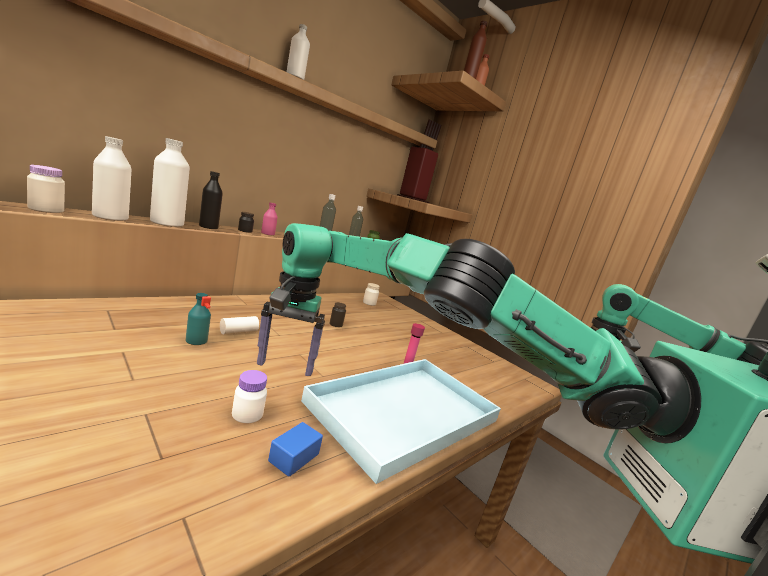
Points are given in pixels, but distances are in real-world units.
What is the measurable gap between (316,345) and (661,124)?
1.633 meters

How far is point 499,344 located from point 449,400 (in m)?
1.809

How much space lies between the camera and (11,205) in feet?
3.566

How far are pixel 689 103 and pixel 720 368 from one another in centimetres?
141.7

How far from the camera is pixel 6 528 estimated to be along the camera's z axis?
1.622ft

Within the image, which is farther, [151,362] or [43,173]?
[43,173]

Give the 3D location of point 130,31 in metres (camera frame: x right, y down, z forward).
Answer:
(-0.846, -0.857, 1.207)

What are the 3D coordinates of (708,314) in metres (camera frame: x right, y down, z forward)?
(1.715, 0.140, 1.911)

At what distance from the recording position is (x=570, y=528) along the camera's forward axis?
172.1 centimetres

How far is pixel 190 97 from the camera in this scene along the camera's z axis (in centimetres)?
137.9

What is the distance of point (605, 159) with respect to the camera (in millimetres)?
1574

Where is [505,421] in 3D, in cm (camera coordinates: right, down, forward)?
(36.1, 39.6, 107.4)

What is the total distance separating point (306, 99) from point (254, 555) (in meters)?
1.713

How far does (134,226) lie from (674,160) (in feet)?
6.591

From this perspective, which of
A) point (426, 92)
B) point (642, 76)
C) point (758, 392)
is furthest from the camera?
point (426, 92)

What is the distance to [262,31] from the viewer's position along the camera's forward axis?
146.1 centimetres

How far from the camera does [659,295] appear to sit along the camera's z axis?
6.758ft

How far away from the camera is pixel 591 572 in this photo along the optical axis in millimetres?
1519

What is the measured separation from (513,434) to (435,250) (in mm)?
907

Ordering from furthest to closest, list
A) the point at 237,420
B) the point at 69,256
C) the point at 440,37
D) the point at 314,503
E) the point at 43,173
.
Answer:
the point at 440,37, the point at 69,256, the point at 43,173, the point at 237,420, the point at 314,503

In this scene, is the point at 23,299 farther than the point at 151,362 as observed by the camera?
Yes

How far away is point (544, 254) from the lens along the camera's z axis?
176.3 centimetres

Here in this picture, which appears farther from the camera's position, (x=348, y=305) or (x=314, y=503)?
(x=348, y=305)
